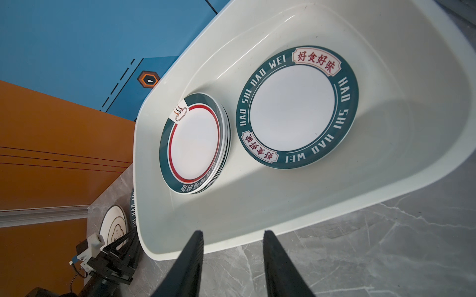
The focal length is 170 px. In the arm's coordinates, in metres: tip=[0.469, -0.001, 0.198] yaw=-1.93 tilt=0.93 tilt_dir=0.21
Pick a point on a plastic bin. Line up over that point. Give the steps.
Plastic bin: pixel (257, 205)
Going straight down, the gripper lands at: (284, 219)
Gap right in the picture ≈ -0.075 m
Gap up in the picture ≈ 0.005 m
Picture right, in the arm's axes = (cos(yaw), sin(yaw)) = (cos(-1.93), sin(-1.93)) = (-0.352, -0.936)
Picture up, in the arm's axes = (-sin(yaw), cos(yaw)) = (0.936, -0.352)
Move = gap right × picture right + gap up × picture up = -0.075 × (-0.352, -0.936) + 0.005 × (0.936, -0.352) = (0.031, 0.068) m
New position = tip + move = (0.469, -0.001) + (0.031, 0.068) = (0.500, 0.067) m
Length of the move = √(0.031² + 0.068²) = 0.075 m
Lined up before the move (within 0.02 m)? 0.075 ≥ 0.02, so no
